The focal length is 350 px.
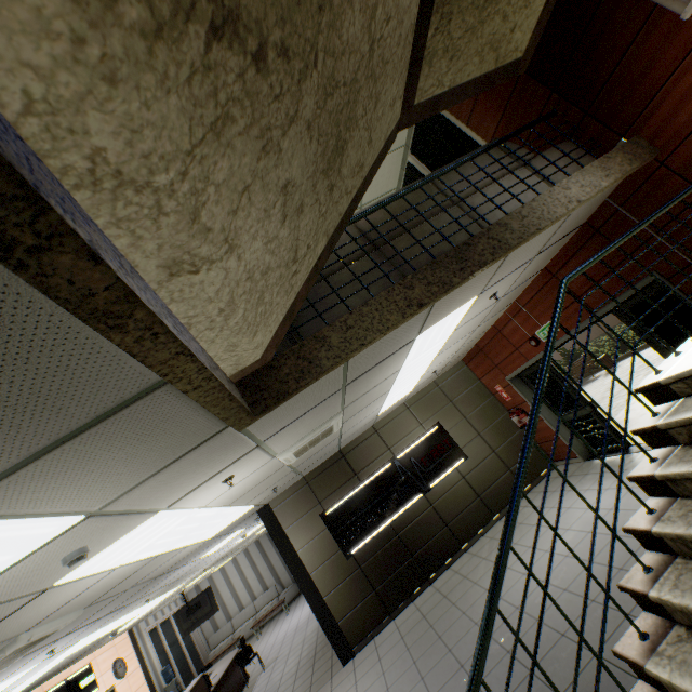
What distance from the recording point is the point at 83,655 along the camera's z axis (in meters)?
9.46

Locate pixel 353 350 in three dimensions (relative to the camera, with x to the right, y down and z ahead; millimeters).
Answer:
(53, 37, 2607)

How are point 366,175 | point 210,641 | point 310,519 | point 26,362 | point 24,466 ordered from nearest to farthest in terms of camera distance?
point 26,362 → point 24,466 → point 366,175 → point 310,519 → point 210,641

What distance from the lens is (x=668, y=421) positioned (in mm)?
2232

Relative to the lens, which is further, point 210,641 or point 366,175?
point 210,641

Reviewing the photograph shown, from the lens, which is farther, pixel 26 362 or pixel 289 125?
pixel 289 125

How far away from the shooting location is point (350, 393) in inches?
160

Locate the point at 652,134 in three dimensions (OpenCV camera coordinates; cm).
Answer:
(321, -222, 363)

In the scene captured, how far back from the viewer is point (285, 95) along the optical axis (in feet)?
4.96

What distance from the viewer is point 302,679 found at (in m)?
7.40

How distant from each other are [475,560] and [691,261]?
19.6 ft

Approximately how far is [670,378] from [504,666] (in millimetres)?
3636

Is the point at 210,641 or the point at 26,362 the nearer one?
the point at 26,362

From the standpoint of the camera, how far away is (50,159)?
864mm

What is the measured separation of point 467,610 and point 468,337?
446 centimetres

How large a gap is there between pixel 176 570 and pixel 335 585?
10.9ft

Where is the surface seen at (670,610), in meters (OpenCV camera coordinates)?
(1.75, 1.42, 1.86)

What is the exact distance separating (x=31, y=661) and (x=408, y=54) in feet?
29.8

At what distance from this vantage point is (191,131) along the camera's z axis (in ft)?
3.61

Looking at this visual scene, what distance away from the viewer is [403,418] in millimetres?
8547

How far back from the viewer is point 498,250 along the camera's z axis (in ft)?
9.97

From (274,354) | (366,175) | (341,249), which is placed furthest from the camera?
(341,249)

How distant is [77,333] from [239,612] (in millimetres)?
20597
